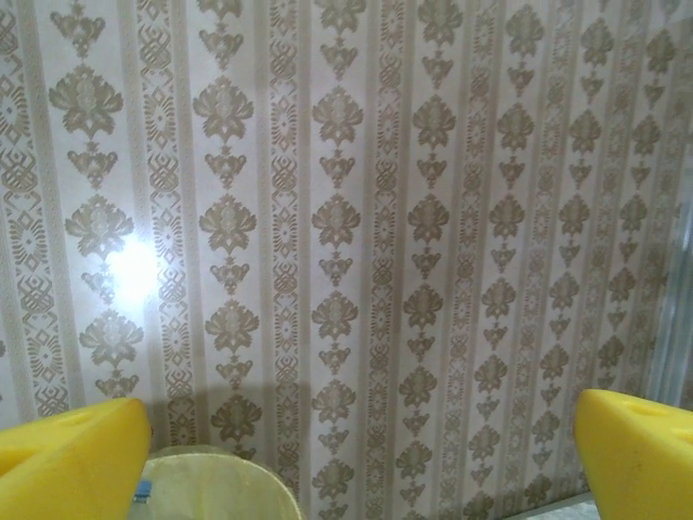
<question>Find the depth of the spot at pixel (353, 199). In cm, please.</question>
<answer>57.1 cm</answer>
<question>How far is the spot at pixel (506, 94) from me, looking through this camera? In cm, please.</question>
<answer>61.6 cm</answer>
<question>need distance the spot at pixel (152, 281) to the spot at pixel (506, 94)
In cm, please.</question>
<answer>55.1 cm</answer>
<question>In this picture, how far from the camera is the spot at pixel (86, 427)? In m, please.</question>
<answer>0.077 m</answer>
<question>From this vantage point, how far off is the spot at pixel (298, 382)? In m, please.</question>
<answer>0.602 m</answer>
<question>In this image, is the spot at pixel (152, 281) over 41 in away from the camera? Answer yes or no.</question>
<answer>no</answer>
